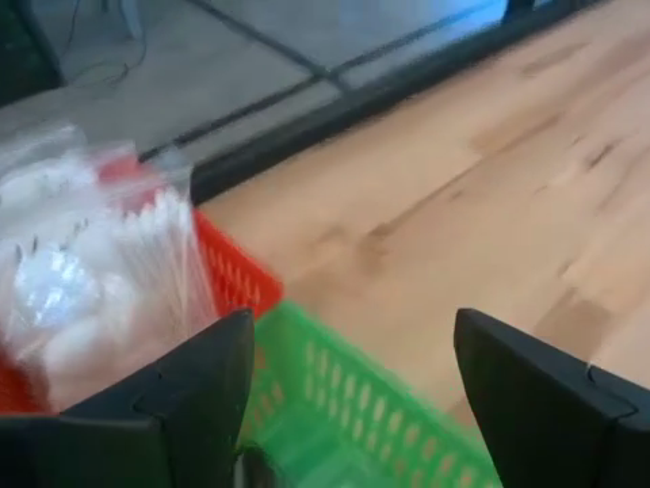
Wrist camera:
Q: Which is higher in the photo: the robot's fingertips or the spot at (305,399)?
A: the robot's fingertips
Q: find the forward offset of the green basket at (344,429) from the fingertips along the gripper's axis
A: about 0.049 m
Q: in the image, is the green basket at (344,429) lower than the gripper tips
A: yes
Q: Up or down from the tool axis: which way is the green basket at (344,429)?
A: down
